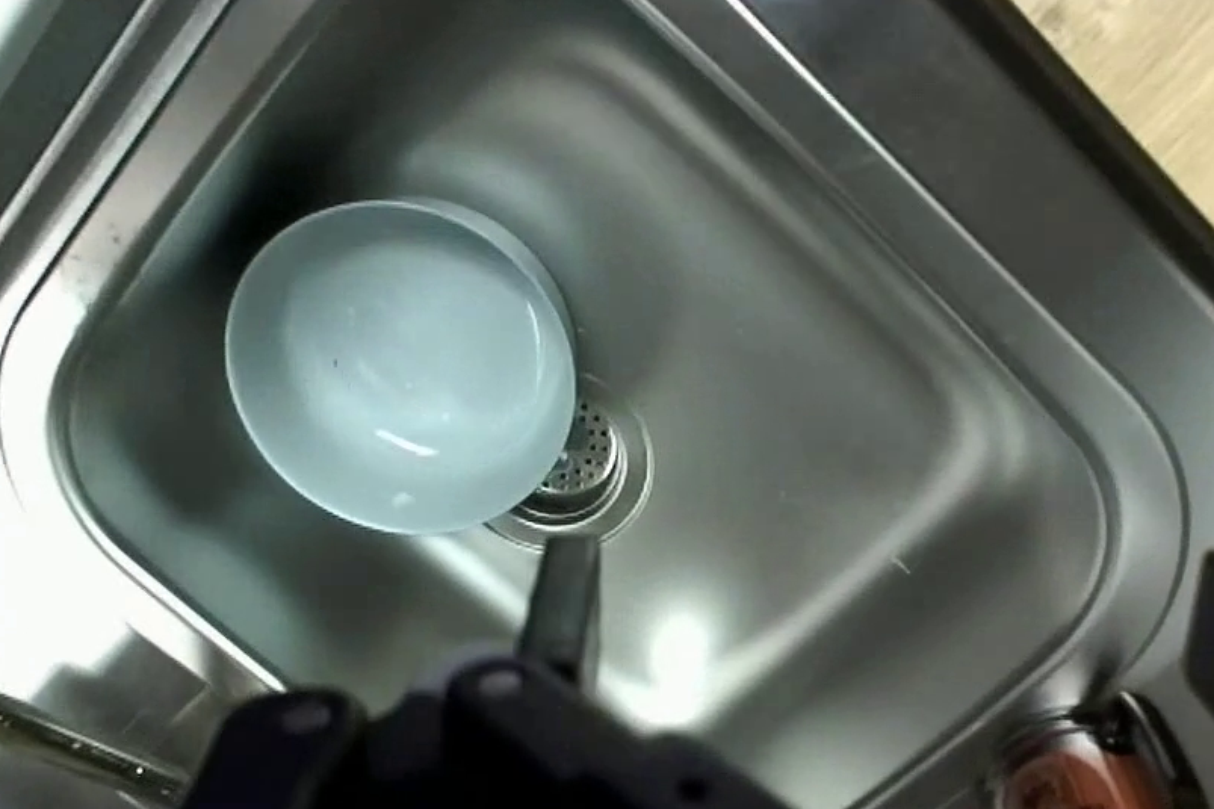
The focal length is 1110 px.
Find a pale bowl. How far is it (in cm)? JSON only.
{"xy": [401, 369], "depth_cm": 62.7}
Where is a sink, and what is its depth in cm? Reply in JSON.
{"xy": [779, 386], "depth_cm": 61.4}
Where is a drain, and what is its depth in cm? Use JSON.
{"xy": [584, 455], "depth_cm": 64.5}
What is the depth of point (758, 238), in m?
0.578
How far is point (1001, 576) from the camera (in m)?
0.570
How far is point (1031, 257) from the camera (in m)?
0.431
